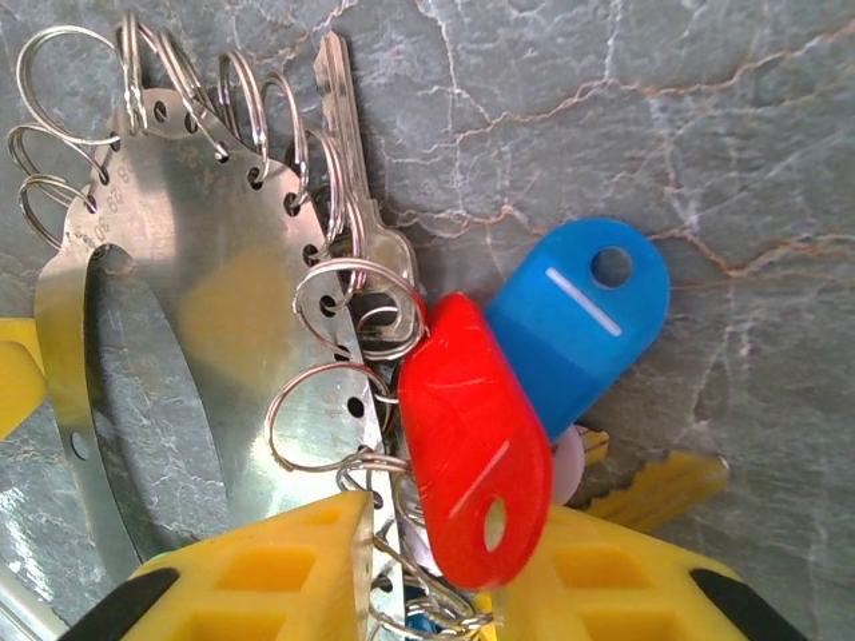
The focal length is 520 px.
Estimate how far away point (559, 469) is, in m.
0.088
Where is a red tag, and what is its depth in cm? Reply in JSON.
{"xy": [476, 437], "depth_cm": 6.8}
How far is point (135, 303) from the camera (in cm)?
13.4
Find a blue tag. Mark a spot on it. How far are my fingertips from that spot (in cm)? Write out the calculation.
Where the fingertips would meet: pixel (434, 512), depth ≈ 9.3 cm
Blue tag: pixel (568, 330), depth ≈ 7.3 cm
Forward = object depth - fingertip depth = 7.3 - 9.3 = -2.0 cm
Right of the fingertips ≈ 1.9 cm
Down from the fingertips ≈ -3.3 cm
Straight-line distance = √(forward² + right² + down²) = √((-2.0)² + 1.9² + (-3.3)²) = 4.3 cm
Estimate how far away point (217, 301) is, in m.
0.112
